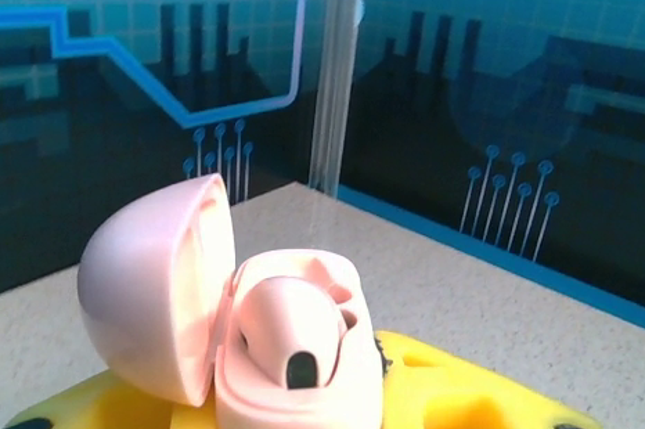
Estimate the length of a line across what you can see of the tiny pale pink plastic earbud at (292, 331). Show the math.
Actual span ≈ 1.3 cm
Edges: (292, 277), (292, 388)
Apparent span = 388 - 277 = 111 px
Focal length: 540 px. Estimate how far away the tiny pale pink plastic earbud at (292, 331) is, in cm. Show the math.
Distance = focal length * actual span / apparent span = 540 * 1.3 / 111 = 6.3 cm
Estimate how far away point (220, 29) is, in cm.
70.1
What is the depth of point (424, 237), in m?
0.769
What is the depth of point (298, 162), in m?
0.910
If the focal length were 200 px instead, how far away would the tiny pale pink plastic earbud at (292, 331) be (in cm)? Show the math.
Distance = focal length * actual span / apparent span = 200 * 1.3 / 111 = 2.3 cm
